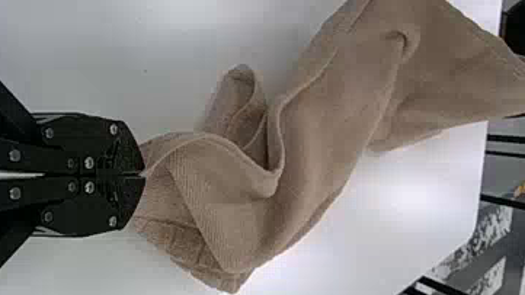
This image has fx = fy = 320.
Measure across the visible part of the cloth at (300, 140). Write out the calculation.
Physical size ≈ 36.2 cm
Edge pixels: (143, 234), (483, 32)
Size in the image = √((483 - 143)² + (234 - 32)²) = 395 px
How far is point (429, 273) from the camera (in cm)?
252.9
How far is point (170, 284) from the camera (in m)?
0.30
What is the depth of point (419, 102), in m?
0.37
